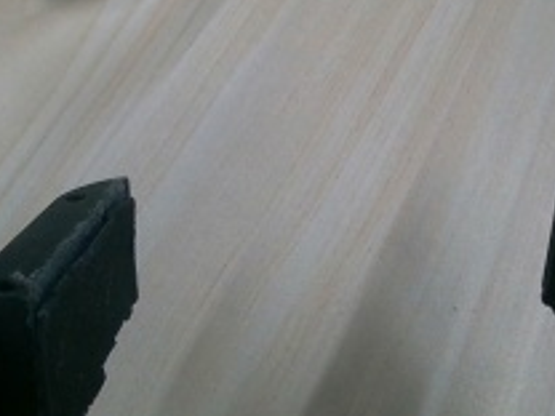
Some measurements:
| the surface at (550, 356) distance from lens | 13.3cm |
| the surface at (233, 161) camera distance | 14.8cm |
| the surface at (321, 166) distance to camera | 14.8cm |
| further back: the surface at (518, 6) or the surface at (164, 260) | The surface at (518, 6) |
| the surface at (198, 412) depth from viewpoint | 12.6cm |
